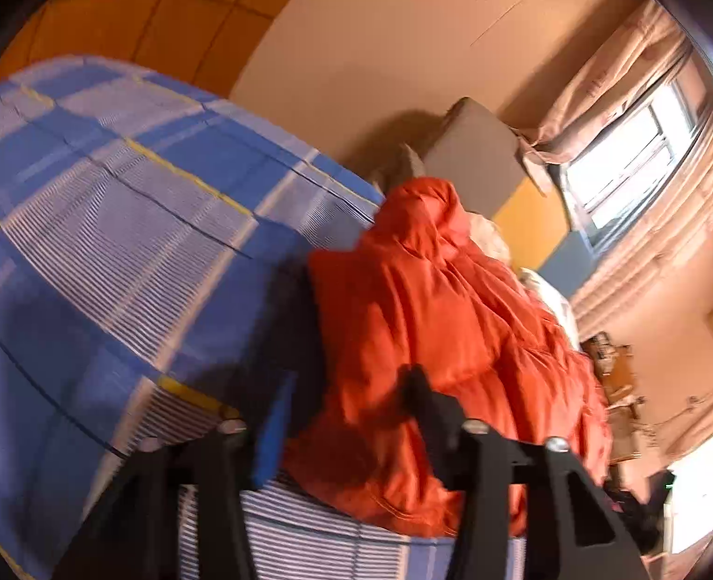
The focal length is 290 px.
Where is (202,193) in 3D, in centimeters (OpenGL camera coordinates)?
(-13.2, 8.6, -21.3)

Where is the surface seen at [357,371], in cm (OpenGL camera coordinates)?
(0.1, -3.4, -11.8)

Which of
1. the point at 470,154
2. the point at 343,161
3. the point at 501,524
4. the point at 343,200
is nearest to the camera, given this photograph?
the point at 501,524

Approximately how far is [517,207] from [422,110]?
1.964 ft

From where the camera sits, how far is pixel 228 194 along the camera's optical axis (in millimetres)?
231

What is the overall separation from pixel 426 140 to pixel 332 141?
51.0 cm

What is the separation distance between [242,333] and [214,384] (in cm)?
4.0

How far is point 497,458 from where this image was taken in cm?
5.9

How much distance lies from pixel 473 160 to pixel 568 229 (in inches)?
24.90

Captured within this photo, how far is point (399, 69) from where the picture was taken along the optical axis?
992 mm

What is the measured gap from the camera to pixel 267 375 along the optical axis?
0.538ft

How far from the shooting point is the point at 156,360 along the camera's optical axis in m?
0.12

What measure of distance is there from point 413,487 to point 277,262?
0.608 feet

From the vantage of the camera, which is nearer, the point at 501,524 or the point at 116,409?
the point at 501,524

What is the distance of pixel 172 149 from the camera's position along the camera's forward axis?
21.7cm

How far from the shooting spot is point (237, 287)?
18.6 centimetres

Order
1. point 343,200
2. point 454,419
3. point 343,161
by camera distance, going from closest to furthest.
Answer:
point 454,419 → point 343,200 → point 343,161

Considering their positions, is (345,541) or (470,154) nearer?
(345,541)

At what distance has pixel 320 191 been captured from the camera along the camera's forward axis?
32.9 cm

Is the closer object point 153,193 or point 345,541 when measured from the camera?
point 345,541

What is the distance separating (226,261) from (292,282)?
2.14 inches

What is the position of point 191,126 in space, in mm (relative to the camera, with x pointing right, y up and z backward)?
(-190, 195, -255)

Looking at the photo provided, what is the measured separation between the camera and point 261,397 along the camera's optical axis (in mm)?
153
